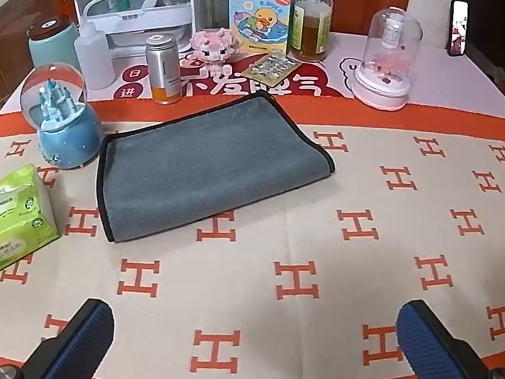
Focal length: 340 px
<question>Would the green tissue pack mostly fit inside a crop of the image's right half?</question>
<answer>No.</answer>
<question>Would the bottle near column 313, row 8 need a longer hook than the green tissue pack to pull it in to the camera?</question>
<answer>Yes.</answer>
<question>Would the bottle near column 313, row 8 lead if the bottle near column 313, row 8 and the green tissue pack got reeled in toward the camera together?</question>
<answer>No.</answer>
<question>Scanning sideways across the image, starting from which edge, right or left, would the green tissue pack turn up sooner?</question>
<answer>Left.</answer>
